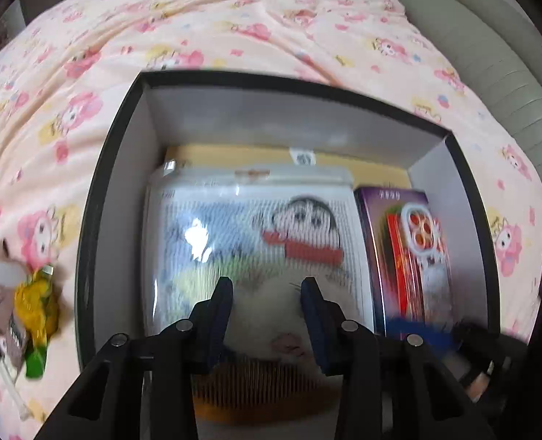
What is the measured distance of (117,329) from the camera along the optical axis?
0.095 metres

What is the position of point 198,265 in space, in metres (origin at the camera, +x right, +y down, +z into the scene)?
(-0.047, 0.029, 0.137)

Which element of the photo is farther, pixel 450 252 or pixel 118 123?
pixel 450 252

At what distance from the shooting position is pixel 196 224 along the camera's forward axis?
0.478 ft

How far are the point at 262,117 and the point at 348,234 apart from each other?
0.110m

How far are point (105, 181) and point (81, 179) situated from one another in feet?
0.397

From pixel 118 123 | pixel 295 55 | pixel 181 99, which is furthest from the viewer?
pixel 295 55

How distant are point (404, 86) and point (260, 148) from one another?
29.2 cm

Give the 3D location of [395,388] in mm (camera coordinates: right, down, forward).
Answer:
(48, 63, 57)

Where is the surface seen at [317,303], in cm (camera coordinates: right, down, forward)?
(2.2, 4.0, 10.0)

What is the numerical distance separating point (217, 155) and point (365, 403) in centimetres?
19.3

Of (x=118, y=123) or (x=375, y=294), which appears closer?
(x=118, y=123)

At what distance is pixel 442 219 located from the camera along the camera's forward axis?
7.17 inches

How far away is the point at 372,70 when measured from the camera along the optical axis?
0.286m

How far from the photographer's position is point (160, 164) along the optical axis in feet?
0.559

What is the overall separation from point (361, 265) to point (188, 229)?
0.421 ft

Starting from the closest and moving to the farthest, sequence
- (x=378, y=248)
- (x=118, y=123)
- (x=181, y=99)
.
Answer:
(x=118, y=123), (x=181, y=99), (x=378, y=248)

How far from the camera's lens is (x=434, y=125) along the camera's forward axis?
0.160 m

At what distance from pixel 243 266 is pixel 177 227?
5.2 centimetres

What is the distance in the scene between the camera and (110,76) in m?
0.201

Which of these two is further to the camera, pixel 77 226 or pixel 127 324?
pixel 77 226

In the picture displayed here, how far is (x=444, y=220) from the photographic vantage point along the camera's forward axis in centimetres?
17.9

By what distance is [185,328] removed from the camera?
0.251 feet
